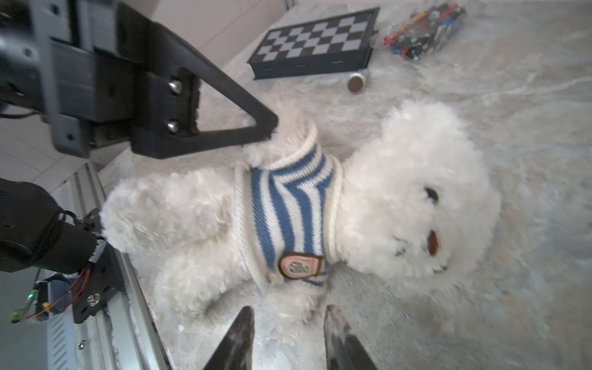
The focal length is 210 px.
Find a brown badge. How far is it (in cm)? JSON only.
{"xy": [297, 265], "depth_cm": 16.2}
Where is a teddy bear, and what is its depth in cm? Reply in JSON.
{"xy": [395, 212], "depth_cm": 13.7}
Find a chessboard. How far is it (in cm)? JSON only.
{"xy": [323, 45], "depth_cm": 39.0}
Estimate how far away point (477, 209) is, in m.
0.134
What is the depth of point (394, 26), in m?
0.393
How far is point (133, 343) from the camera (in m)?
0.252
